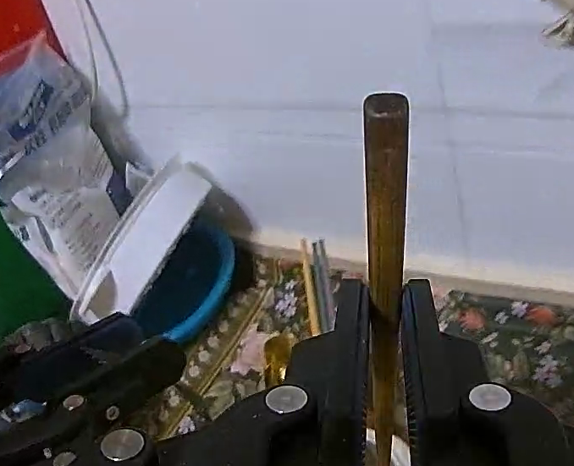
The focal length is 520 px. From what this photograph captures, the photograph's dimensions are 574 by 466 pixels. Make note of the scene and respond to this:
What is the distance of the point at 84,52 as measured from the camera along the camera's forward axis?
51.2cm

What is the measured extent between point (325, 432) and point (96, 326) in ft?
0.47

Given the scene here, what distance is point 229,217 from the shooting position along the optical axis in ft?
1.93

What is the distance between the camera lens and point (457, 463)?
0.229 ft

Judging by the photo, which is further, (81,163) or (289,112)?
(81,163)

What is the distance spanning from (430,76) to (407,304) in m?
0.26

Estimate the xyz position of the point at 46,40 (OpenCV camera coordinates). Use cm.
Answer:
(-26.7, -19.5, 49.4)

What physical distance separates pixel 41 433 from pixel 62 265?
1.158 ft

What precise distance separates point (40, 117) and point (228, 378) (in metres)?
0.30

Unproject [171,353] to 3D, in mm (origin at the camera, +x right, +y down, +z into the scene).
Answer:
(-43, 44, 186)

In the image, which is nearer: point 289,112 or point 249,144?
point 289,112

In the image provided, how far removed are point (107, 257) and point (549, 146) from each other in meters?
0.35

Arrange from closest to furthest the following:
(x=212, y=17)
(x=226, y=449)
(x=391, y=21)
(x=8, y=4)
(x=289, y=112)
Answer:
(x=226, y=449), (x=391, y=21), (x=212, y=17), (x=289, y=112), (x=8, y=4)

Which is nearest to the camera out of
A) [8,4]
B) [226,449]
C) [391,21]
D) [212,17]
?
[226,449]

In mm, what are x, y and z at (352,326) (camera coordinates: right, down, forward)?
(12, 18, 101)

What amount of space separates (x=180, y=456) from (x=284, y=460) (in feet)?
0.05

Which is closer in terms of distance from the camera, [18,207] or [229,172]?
[18,207]

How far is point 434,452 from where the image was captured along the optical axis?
0.236ft

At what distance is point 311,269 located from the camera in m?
0.30

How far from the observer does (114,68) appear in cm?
50.9

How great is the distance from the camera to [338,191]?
1.527 feet

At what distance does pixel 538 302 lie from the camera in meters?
0.41

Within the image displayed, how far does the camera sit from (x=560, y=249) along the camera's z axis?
37.9 centimetres
